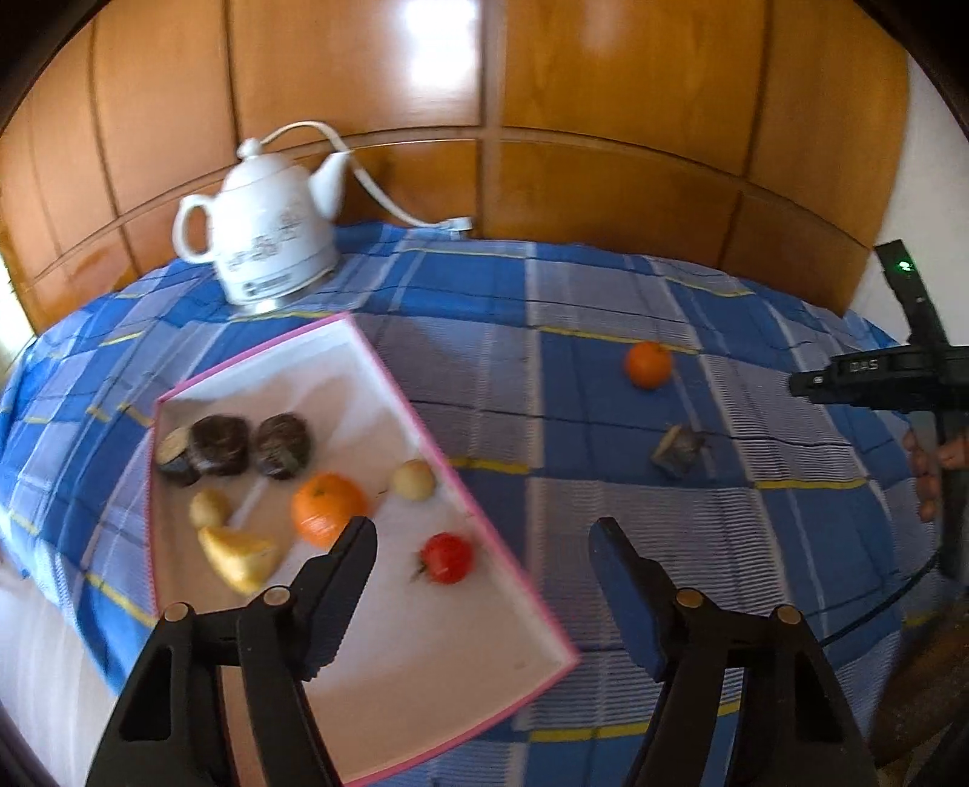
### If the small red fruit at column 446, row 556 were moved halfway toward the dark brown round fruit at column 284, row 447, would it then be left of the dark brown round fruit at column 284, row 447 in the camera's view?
no

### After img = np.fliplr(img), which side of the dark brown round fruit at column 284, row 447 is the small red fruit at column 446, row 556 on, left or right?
left

